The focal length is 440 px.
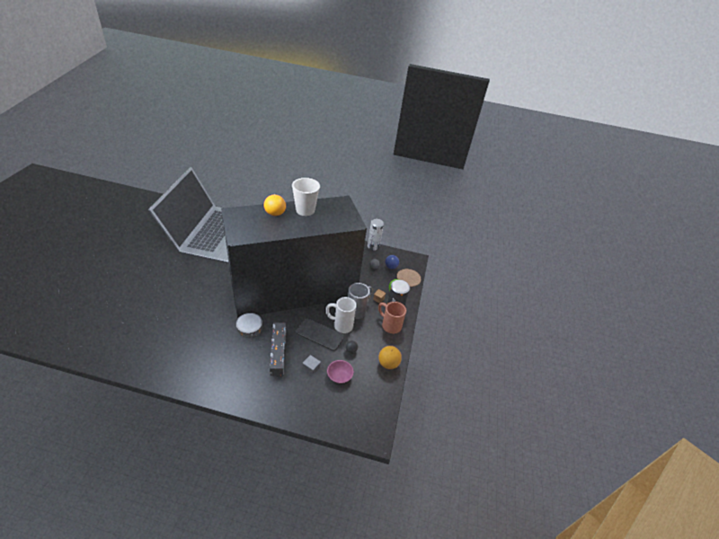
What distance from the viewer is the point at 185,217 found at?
1.792m

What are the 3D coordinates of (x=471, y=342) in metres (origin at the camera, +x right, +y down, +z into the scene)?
(0.657, 0.430, 2.570)

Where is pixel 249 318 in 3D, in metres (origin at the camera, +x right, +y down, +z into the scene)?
(-0.377, 0.168, 1.497)

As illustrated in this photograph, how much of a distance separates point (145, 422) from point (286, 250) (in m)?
1.251

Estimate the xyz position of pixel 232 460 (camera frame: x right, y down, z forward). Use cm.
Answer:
(-56.4, 84.6, 194.0)

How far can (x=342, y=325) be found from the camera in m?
1.510

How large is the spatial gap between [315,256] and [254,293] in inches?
9.62

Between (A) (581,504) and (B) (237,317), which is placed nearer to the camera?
(B) (237,317)

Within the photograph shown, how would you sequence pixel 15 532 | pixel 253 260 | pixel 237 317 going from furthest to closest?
pixel 15 532, pixel 237 317, pixel 253 260

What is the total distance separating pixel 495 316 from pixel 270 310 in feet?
5.486

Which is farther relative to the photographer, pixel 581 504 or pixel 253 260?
pixel 581 504

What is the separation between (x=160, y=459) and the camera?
1.911 metres

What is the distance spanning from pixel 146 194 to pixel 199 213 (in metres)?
0.337

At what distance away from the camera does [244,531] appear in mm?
1744

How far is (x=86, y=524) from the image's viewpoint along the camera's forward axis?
1.707 m

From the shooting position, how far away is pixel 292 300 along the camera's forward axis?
156.3 cm

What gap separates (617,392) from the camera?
2.419 m

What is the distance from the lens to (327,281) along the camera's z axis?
155.4 centimetres

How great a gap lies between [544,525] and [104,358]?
1855 mm

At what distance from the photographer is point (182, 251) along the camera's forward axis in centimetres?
174.1

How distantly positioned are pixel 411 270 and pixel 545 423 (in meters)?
1.156

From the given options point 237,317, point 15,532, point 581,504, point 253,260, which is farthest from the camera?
point 581,504

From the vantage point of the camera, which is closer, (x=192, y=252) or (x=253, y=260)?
(x=253, y=260)
